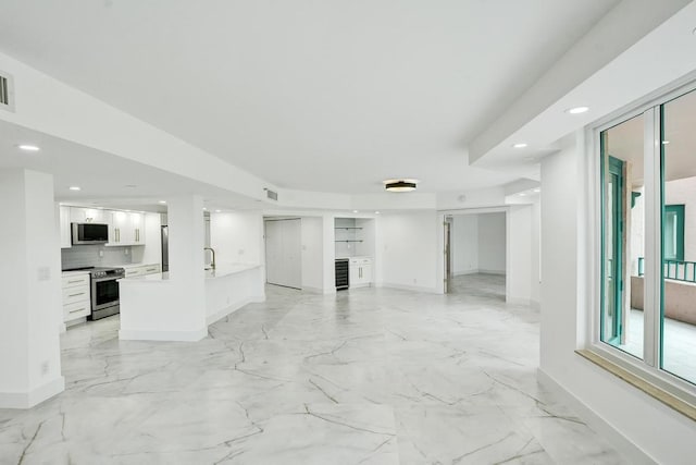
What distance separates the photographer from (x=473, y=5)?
4.78 feet

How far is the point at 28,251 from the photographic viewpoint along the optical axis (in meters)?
3.13

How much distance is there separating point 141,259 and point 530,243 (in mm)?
8582

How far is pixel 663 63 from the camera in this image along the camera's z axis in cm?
150

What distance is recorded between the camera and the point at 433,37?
170 cm

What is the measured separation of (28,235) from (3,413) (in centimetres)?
155

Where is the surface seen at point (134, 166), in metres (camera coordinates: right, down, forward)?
(-1.83, -0.57, 2.95)

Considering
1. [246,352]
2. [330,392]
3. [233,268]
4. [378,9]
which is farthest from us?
[233,268]

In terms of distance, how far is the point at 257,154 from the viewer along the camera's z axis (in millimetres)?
4082

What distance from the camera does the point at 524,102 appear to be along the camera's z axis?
238 centimetres

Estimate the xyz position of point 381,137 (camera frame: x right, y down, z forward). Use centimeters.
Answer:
(33, -95, 348)

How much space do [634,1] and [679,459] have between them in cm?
237

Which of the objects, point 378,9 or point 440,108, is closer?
point 378,9

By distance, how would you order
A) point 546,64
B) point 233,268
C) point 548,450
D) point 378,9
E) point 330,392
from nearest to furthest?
1. point 378,9
2. point 546,64
3. point 548,450
4. point 330,392
5. point 233,268

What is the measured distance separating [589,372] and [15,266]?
500 centimetres

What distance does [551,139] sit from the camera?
270cm

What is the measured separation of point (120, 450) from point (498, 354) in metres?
3.99

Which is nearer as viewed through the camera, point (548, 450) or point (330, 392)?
point (548, 450)

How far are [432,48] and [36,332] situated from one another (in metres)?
4.09

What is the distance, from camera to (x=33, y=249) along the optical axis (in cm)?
317

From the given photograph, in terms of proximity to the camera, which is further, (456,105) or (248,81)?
(456,105)

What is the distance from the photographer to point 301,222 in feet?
30.4

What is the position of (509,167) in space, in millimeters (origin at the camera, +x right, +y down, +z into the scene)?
(1787, -722, 3811)
